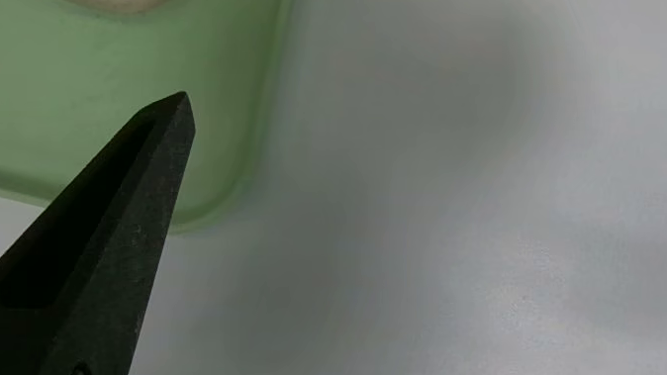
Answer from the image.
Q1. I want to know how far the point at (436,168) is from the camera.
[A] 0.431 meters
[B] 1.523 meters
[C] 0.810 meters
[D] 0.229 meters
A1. D

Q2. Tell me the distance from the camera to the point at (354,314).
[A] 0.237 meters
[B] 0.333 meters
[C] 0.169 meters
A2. A

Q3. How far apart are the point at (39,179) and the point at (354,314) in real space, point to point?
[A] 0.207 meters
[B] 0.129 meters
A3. B

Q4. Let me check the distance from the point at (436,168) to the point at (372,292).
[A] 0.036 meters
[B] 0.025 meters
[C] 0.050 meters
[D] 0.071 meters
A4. C

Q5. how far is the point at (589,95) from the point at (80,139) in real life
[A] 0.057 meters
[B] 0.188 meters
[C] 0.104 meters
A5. B

